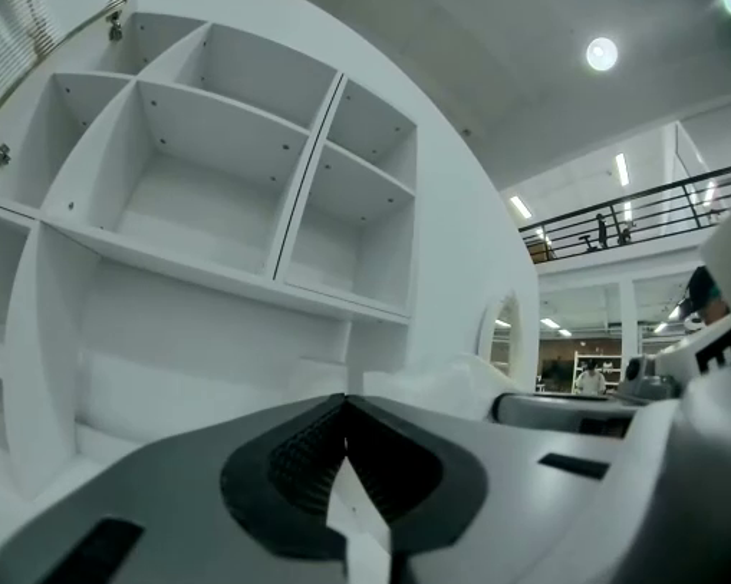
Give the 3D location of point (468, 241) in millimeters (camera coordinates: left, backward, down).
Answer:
(-558, -1105, -266)

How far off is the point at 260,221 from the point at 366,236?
324 mm

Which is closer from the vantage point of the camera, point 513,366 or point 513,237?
point 513,366

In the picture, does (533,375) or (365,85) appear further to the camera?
(533,375)

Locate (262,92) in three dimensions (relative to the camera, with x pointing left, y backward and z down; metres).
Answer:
(0.318, -0.495, -0.646)

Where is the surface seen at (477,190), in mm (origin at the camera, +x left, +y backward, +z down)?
(-764, -1310, -678)

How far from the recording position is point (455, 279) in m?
0.984

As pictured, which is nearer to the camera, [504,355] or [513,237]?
[504,355]

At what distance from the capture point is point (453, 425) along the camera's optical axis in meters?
0.074

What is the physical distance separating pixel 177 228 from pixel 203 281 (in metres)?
0.197

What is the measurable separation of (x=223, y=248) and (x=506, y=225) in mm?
1862

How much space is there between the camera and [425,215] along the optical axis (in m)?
0.912

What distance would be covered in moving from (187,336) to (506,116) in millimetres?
4955

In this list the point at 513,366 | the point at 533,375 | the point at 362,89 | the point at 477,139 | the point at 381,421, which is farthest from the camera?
the point at 477,139

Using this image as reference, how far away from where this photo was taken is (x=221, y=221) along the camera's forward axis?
0.473 metres

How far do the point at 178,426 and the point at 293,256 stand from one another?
53.5 centimetres

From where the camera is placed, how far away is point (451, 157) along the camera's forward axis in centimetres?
118.2

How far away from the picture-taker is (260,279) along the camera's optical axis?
30.0cm

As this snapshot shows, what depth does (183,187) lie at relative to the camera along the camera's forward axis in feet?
1.362

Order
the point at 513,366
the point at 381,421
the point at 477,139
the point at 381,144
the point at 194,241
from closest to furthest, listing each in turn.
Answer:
the point at 381,421, the point at 194,241, the point at 381,144, the point at 513,366, the point at 477,139

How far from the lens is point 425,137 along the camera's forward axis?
3.455 ft

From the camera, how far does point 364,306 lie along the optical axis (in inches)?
15.61

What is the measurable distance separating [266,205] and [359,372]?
52.9 centimetres
